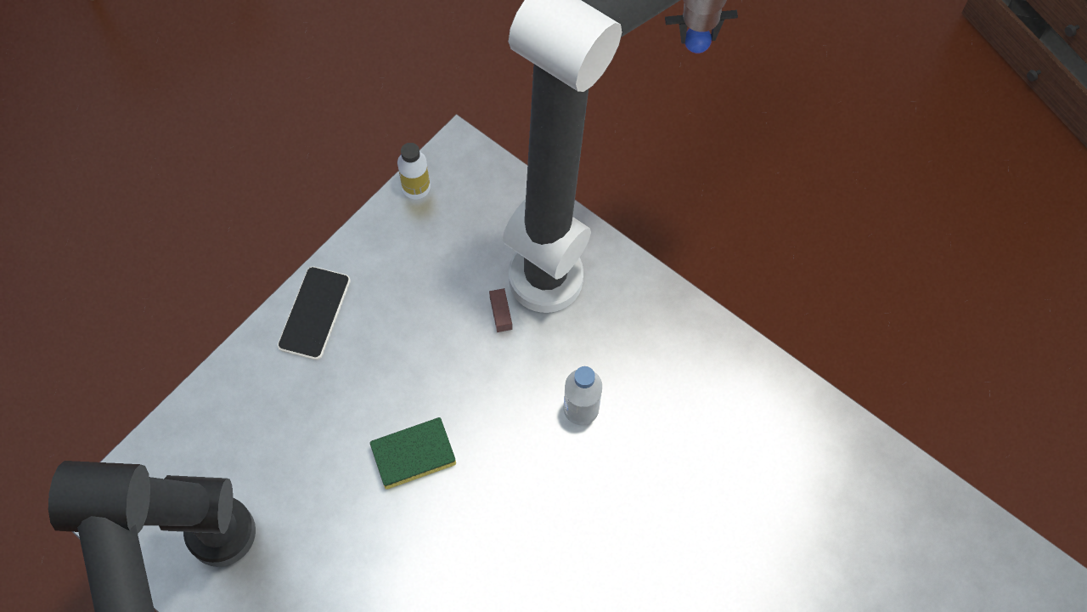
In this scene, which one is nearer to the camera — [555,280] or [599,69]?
[599,69]

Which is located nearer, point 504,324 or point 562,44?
point 562,44

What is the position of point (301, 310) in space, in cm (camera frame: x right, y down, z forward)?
(-39.0, 0.8, 197.1)

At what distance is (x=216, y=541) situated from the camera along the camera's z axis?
5.755 ft

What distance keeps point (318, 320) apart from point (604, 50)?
747 mm

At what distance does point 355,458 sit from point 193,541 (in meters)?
0.264

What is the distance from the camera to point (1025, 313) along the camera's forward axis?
2.737 m

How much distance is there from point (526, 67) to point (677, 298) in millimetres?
1188

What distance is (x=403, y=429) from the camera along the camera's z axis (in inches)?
73.68

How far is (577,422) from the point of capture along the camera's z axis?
1.892 meters

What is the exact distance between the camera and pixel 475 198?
2.070m

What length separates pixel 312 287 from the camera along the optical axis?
1988 millimetres

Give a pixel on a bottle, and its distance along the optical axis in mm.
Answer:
[582, 396], 1807 mm

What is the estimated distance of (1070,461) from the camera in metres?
2.592

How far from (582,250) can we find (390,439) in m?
0.411

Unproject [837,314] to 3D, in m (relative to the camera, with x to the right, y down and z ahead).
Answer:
(0.655, 0.020, 2.731)

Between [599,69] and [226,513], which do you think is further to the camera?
[226,513]

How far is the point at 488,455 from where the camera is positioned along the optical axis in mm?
1881
